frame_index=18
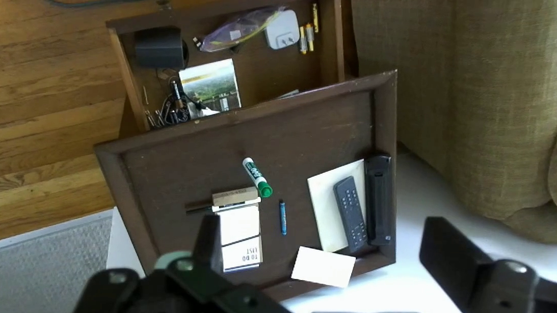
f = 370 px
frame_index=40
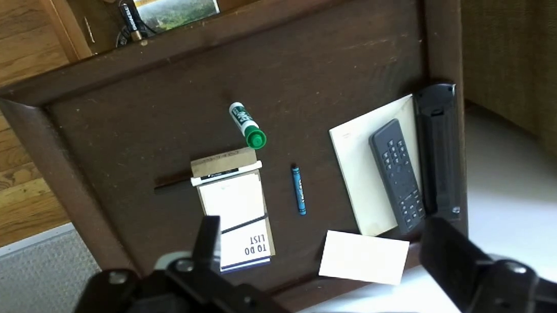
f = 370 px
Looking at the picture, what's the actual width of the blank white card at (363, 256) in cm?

7.3

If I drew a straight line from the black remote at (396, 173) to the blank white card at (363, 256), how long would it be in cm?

14.7

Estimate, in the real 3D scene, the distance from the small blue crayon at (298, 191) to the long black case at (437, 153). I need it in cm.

18.3

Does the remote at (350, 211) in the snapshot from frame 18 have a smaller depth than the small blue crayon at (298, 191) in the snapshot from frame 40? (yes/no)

no

